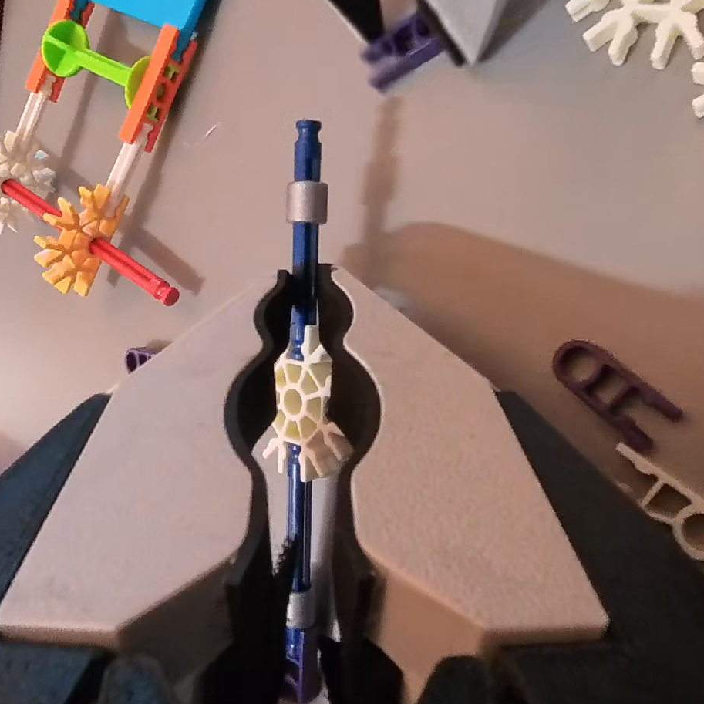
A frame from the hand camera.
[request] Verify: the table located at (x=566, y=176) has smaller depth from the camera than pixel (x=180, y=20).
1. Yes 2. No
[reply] 1
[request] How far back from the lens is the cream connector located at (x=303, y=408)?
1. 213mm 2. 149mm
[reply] 2
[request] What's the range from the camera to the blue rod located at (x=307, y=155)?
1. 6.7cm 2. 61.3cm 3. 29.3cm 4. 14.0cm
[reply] 4
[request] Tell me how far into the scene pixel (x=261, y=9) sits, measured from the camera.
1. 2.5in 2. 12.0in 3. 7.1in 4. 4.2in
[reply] 3
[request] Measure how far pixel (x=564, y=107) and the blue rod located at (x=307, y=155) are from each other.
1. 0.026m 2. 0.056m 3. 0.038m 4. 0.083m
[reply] 2
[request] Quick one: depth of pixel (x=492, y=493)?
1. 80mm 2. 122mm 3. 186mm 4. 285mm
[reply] 1
